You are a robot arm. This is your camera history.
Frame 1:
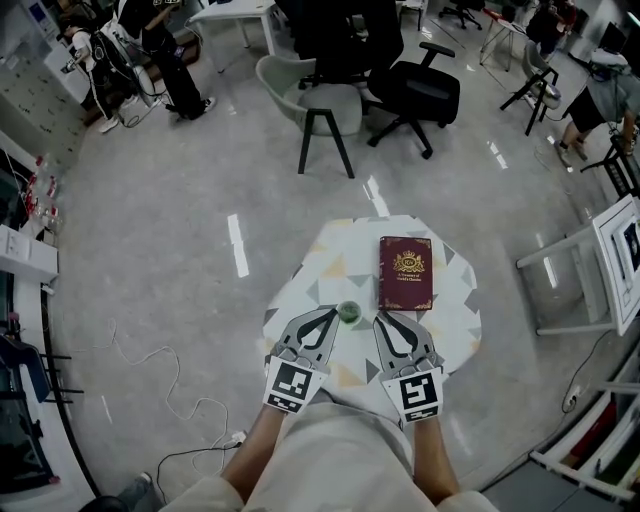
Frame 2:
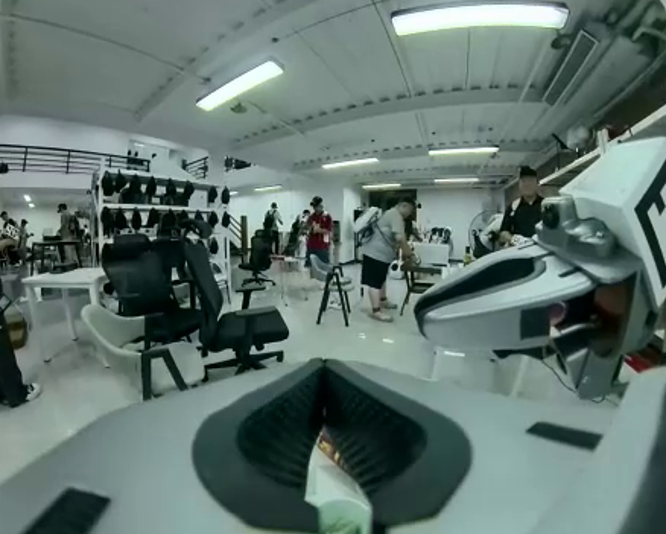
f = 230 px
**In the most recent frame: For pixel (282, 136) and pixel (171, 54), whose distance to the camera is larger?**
Pixel (282, 136).

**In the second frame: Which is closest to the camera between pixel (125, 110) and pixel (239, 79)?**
Pixel (239, 79).

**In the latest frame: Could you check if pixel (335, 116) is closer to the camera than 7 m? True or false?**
True.

